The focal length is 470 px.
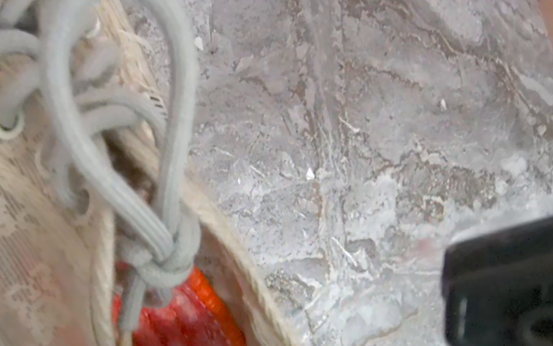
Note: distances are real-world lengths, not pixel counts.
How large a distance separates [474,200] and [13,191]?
31.9cm

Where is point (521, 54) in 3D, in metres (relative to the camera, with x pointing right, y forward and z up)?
(0.191, 0.442, 0.087)

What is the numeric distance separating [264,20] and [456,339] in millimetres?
181

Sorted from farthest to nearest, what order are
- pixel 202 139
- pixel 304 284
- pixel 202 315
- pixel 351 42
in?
pixel 351 42, pixel 304 284, pixel 202 139, pixel 202 315

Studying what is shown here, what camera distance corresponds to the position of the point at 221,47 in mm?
232

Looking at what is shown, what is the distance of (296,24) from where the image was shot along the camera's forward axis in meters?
0.269

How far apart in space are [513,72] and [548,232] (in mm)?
339

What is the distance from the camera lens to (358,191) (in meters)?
0.279

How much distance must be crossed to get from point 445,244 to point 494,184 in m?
0.078

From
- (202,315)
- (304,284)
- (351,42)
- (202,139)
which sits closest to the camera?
(202,315)

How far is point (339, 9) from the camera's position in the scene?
295mm

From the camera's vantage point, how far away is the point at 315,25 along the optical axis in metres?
0.279

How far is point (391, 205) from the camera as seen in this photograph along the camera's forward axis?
0.297 meters

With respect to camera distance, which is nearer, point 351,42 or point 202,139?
point 202,139

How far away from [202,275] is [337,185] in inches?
5.77

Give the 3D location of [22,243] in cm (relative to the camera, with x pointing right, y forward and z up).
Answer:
(-6.2, 10.5, -1.6)

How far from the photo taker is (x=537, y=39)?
466 mm

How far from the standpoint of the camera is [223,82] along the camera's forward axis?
0.752ft

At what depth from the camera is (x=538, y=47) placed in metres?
0.466

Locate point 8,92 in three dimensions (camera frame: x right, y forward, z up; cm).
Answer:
(-6.4, 10.4, 1.8)

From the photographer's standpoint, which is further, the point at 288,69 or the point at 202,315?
the point at 288,69

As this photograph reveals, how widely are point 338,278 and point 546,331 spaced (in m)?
0.145
